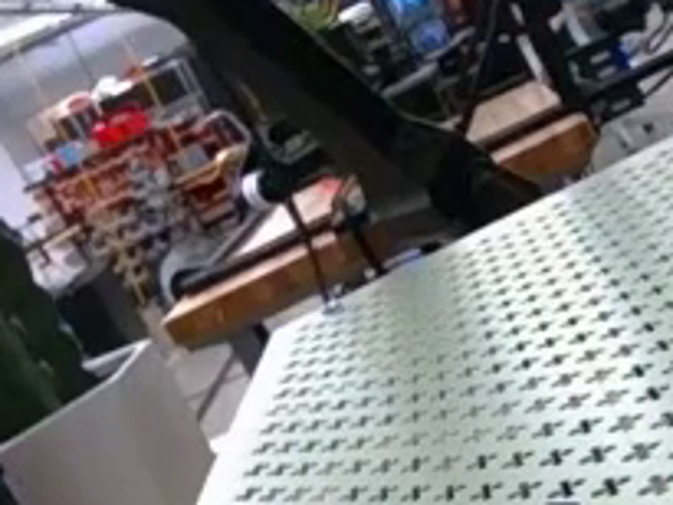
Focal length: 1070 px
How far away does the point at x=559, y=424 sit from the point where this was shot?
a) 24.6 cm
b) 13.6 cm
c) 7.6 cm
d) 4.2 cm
a
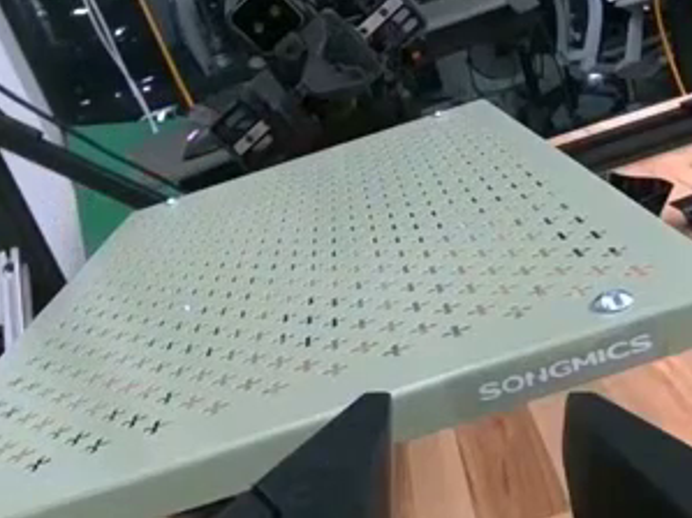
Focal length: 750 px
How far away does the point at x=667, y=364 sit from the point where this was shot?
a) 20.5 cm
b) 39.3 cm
b
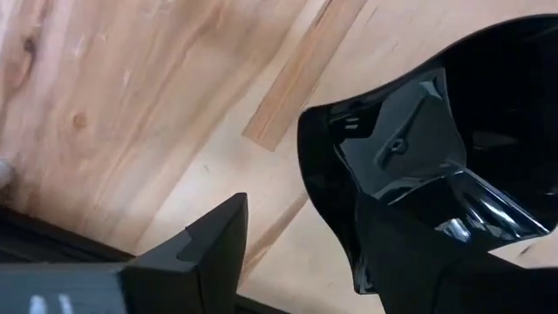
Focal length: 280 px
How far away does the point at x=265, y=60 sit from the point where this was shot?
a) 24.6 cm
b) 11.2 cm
b
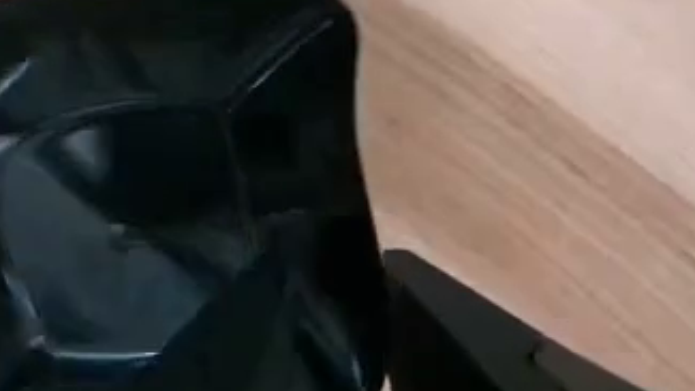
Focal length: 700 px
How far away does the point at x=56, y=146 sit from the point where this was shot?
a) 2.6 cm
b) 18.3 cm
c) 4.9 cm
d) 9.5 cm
d
